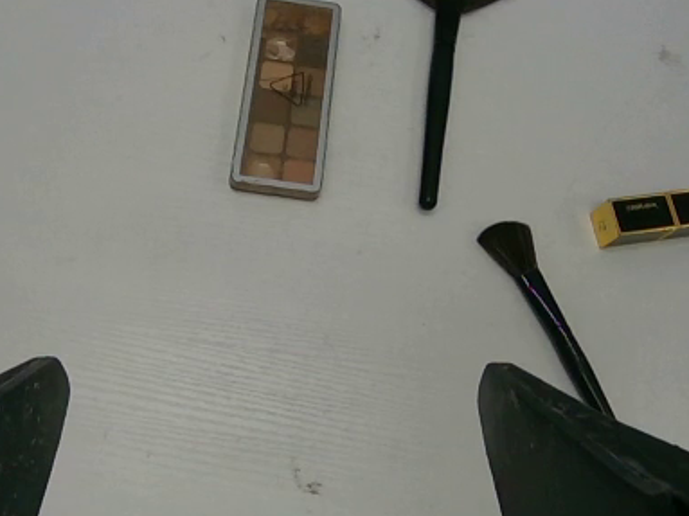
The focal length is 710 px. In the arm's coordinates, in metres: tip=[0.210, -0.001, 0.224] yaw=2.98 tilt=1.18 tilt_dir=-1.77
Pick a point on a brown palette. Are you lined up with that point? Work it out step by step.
Brown palette: at (285, 94)
Where the gripper would land if lowered straight down: (247, 453)
Offset right in the image ≈ 0.016 m
Offset up in the image ≈ 0.205 m
Image right, in the arm's axes = (cos(yaw), sin(yaw)) = (cos(2.98), sin(2.98)) = (-0.987, 0.161)
Image up, in the arm's axes = (-sin(yaw), cos(yaw)) = (-0.161, -0.987)
Move = offset right × image right + offset up × image up = 0.016 × (-0.987, 0.161) + 0.205 × (-0.161, -0.987) = (-0.049, -0.200) m
Goal = tip + move = (0.210, -0.001) + (-0.049, -0.200) = (0.161, -0.201) m
Distance to move = √((-0.049)² + (-0.200)²) = 0.206 m
Lined up (within 0.02 m)? 0.206 ≥ 0.02, so no
